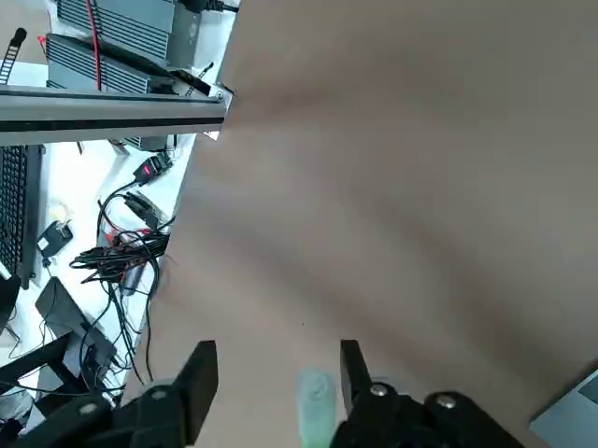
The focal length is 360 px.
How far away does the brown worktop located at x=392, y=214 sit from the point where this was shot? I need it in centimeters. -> about 47.9 cm
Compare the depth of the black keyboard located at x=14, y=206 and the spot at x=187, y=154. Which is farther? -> the black keyboard located at x=14, y=206
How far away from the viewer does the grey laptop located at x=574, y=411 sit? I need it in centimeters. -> about 44.3 cm
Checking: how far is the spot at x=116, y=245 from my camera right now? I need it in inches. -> about 29.9 in
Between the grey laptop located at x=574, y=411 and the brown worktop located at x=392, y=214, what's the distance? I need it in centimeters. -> about 32.6 cm
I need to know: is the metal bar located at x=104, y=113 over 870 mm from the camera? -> no
